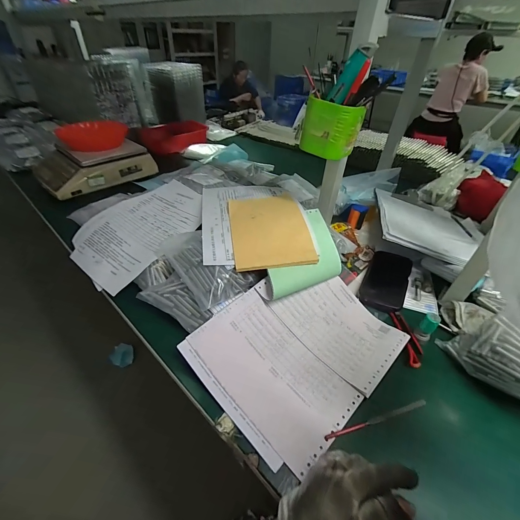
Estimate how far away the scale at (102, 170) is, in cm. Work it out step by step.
Edges: (35, 178), (145, 148)
Actual span ≈ 37.4 cm
Span in the image = √((145 - 35)² + (178 - 148)²) = 114 px
Focal length ≈ 270 px
Depth = focal length · actual span / span in the image = 270 · 37.4 / 114 = 88.6 cm
